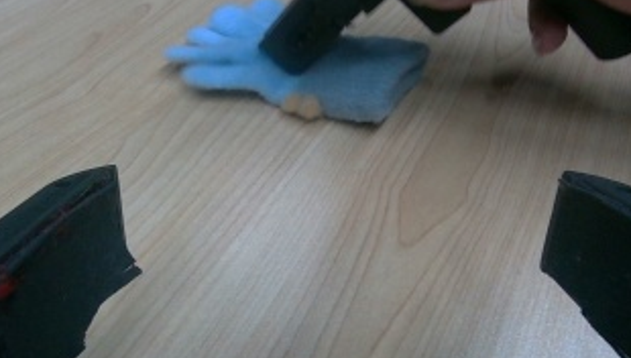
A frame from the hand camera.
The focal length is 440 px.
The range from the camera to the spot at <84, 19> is 282 mm.
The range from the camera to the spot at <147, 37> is 261 mm.
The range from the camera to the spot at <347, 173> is 180 mm.
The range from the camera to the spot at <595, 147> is 185 mm.
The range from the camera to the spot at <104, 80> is 232 mm.
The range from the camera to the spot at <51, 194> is 73 mm.
